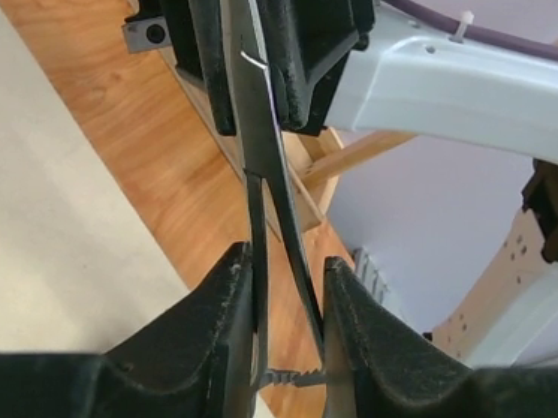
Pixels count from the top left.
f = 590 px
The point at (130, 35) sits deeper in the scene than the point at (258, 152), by 7.4 centimetres.
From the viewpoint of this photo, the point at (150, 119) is 51.9 centimetres away.
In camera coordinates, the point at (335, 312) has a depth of 10.1 centimetres.
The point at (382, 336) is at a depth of 9.0 centimetres.
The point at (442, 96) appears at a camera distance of 29.9 centimetres.
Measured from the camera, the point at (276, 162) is 10.7 centimetres away.
